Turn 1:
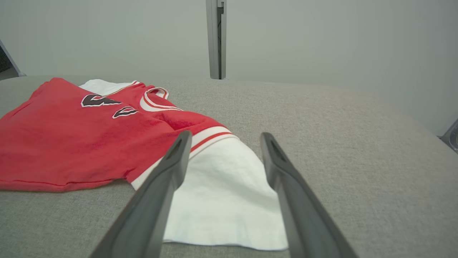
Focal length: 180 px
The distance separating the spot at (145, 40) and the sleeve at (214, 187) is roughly 27 inches.
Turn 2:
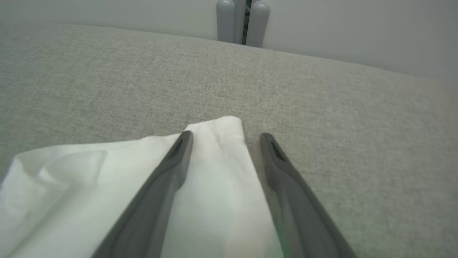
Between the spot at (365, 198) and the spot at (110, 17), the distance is 23 inches.
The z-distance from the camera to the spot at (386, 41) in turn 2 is 13 inches.
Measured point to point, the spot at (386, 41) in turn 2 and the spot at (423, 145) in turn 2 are 14 inches apart.
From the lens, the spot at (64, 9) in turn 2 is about 17 inches away.
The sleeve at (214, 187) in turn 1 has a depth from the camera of 7 inches.
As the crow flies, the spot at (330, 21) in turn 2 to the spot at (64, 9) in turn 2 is 25 inches.
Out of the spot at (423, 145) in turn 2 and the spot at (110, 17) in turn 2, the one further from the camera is the spot at (110, 17) in turn 2.
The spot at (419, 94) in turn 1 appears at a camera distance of 24 inches.
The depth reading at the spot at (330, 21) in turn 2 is 13 inches.
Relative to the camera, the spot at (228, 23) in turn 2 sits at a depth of 14 inches.
